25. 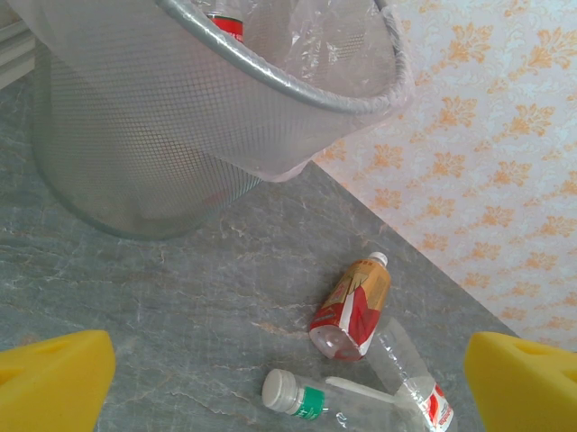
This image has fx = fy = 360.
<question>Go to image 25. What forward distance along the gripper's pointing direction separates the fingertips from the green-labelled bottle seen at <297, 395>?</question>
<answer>182 millimetres.</answer>
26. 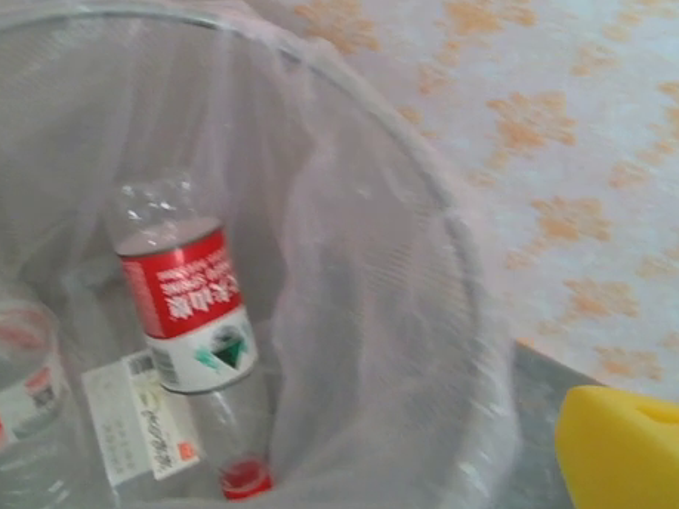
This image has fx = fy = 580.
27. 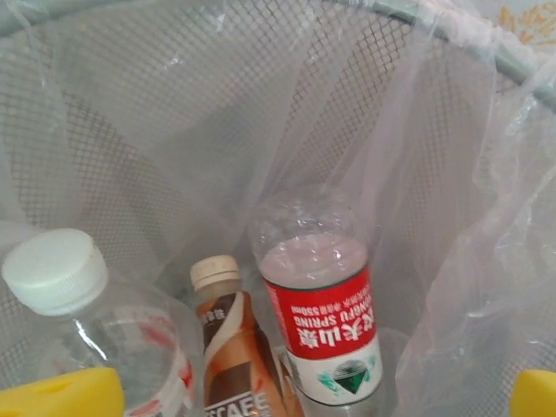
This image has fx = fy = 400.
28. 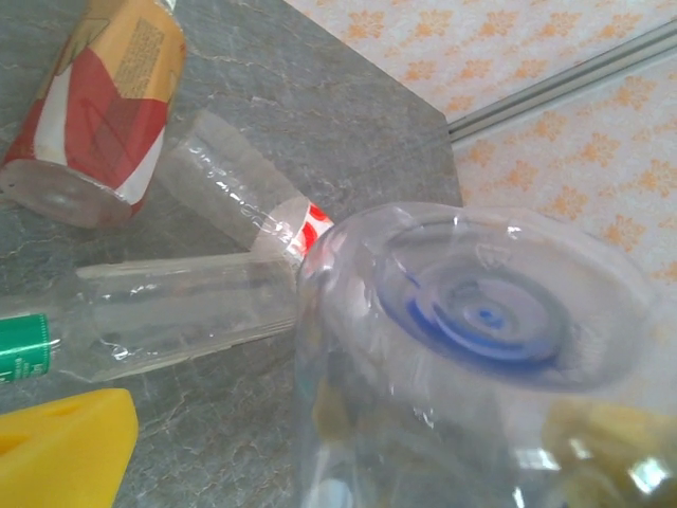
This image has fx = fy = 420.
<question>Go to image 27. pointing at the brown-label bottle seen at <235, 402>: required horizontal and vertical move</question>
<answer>48 millimetres to the left, 119 millimetres down.</answer>
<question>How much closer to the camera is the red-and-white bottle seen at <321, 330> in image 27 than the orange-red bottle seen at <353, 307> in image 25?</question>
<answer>224 millimetres.</answer>
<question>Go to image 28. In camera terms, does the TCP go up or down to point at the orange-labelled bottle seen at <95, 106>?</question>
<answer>Up.</answer>
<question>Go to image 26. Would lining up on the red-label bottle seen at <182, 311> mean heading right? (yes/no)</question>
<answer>No.</answer>
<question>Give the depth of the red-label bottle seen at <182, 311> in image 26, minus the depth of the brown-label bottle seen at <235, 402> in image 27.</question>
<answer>93 millimetres.</answer>
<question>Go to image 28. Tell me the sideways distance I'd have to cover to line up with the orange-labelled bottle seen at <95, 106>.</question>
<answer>129 millimetres to the left.</answer>
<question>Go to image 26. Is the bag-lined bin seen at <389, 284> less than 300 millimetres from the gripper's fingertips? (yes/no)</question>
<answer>Yes.</answer>
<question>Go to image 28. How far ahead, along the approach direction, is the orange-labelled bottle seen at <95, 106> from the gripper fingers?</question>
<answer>159 millimetres.</answer>
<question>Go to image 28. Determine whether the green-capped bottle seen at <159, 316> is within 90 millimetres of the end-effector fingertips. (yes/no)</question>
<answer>No.</answer>
